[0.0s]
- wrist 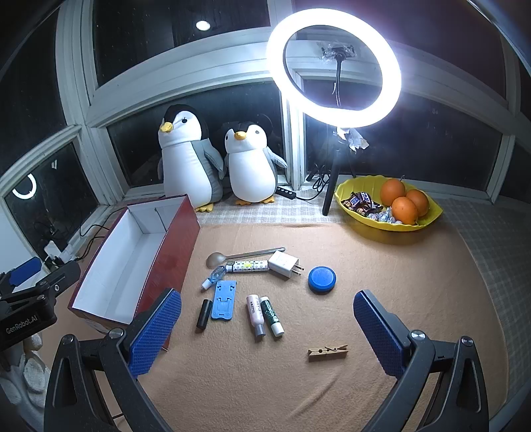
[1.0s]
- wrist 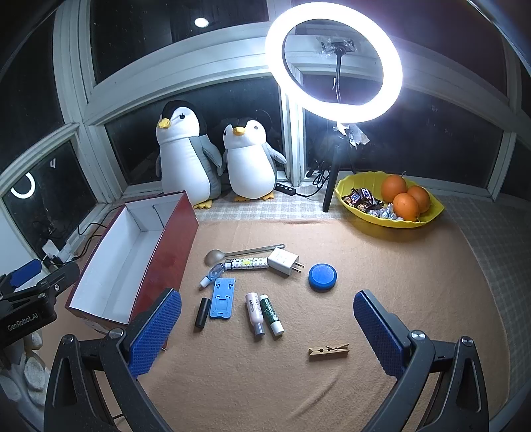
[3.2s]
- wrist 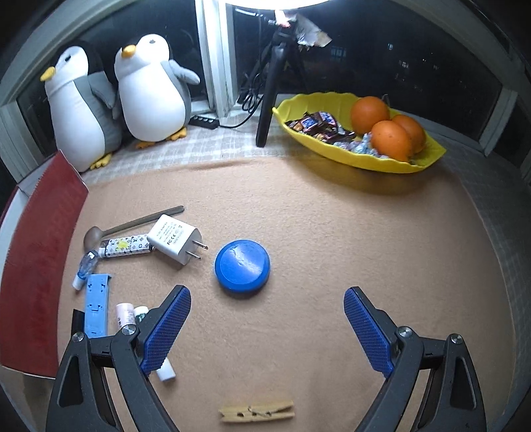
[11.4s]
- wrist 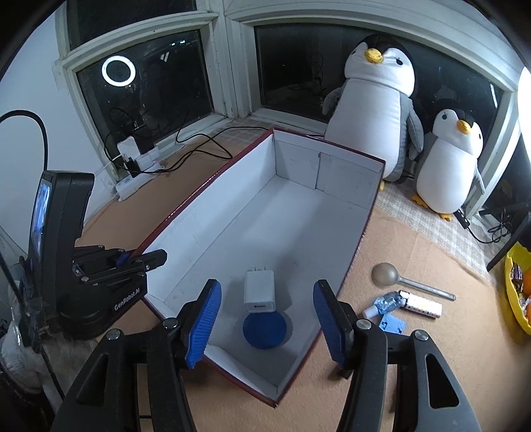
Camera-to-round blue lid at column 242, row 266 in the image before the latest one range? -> Roughly 17.9cm from the viewpoint.
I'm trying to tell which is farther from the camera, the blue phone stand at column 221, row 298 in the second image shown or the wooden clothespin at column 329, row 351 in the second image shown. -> I think the blue phone stand.
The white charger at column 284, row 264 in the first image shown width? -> 4.3cm or so.
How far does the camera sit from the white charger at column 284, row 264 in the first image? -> It's roughly 37.0cm from the lens.
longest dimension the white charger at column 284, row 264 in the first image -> Estimated 6.4cm.
